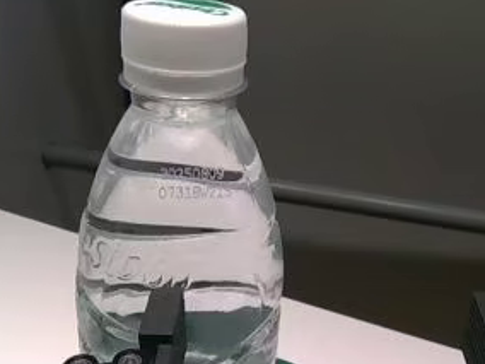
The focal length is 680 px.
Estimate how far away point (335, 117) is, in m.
0.82
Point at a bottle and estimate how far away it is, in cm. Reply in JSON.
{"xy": [180, 272], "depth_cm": 17.7}
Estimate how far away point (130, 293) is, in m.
0.18
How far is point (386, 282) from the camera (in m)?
0.92
